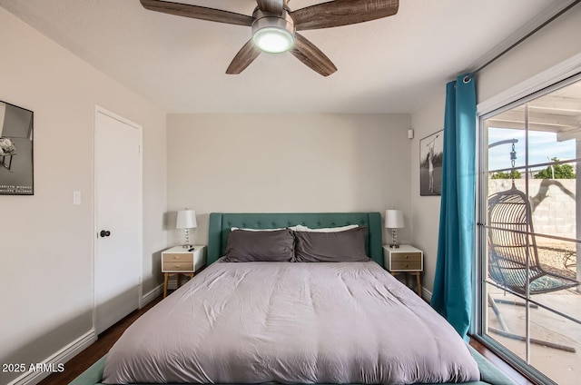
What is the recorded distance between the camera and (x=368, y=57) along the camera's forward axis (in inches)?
78.0

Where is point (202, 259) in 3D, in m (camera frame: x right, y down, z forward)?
(-1.14, 0.87, 3.18)

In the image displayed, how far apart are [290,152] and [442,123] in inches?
70.7

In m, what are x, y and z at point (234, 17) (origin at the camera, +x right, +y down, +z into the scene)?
(-0.29, -0.92, 1.29)

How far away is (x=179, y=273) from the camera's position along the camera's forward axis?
3.02 meters

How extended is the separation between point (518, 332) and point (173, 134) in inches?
164

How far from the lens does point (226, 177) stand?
3330 mm

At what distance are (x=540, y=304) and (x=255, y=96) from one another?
3035 millimetres

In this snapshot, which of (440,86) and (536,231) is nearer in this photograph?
(536,231)

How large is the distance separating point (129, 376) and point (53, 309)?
114 cm

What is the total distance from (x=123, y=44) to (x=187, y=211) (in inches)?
72.1

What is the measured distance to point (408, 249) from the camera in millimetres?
2986

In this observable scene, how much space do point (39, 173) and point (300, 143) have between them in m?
2.53

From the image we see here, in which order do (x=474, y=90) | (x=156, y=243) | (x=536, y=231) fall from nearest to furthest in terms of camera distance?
(x=536, y=231), (x=474, y=90), (x=156, y=243)

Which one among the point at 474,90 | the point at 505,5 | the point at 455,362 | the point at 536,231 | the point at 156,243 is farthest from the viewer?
the point at 156,243

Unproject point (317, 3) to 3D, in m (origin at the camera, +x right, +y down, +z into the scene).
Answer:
(0.16, -1.14, 1.47)

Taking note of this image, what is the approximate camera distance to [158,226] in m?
3.16

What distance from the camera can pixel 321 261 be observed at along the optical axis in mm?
2760

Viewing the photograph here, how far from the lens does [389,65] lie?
2.11 m

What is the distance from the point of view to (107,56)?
1.99 meters

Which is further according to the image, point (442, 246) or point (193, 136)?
point (193, 136)

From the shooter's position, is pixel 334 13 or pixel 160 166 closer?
pixel 334 13

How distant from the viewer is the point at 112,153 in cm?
240
